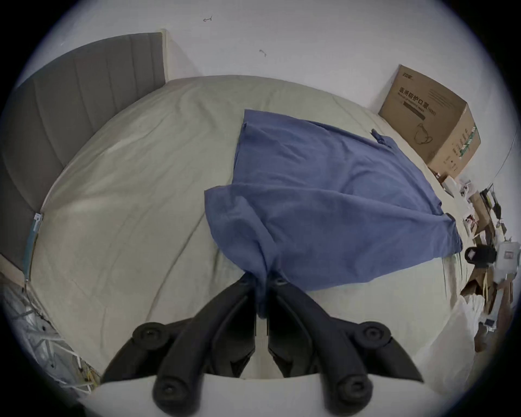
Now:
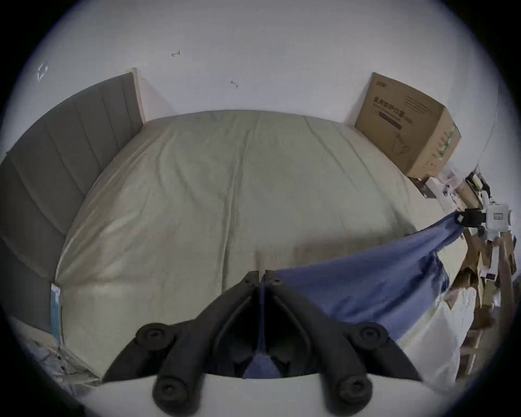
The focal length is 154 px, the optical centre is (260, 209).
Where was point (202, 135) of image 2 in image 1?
[227, 87]
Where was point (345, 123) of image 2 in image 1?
[369, 109]
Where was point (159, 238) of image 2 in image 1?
[164, 151]
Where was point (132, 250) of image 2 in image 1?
[128, 163]
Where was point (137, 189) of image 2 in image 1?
[151, 118]
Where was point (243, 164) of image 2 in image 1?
[269, 108]
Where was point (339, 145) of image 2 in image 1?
[365, 120]
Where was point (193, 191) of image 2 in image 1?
[213, 118]
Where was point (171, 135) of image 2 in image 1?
[195, 86]
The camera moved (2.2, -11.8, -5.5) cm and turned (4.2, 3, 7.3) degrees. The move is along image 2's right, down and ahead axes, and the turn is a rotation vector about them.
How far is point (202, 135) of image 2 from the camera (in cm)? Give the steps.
Match in image 1: (227, 87)
Lens distortion: too large to triangulate
Depth by eye ≈ 54.7 cm
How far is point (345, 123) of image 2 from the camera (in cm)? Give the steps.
Match in image 1: (369, 109)
Lens distortion: too large to triangulate
Depth by eye ≈ 94.8 cm
